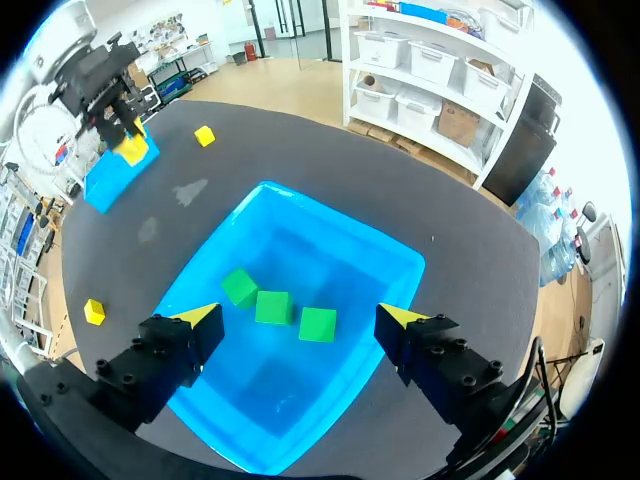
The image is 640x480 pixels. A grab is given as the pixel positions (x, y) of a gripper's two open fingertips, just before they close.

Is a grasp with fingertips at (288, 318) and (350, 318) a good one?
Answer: No

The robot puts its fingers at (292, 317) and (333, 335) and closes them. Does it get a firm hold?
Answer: No

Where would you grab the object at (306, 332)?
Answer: [[308, 348], [330, 304]]

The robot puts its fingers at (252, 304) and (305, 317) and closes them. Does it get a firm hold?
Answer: No

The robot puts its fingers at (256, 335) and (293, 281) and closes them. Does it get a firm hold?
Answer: Yes

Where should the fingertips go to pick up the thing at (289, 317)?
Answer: [[249, 339], [307, 280]]

